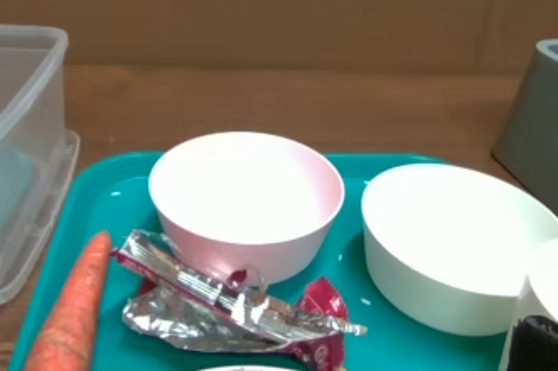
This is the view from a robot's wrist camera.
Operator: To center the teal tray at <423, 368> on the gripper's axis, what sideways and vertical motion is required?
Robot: right by 9.0cm, down by 15.8cm
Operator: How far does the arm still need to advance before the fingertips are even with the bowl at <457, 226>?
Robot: 23.4cm
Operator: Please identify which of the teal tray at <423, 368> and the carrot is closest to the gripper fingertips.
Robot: the carrot
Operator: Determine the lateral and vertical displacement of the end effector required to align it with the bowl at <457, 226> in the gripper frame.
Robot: right by 13.9cm, down by 13.9cm
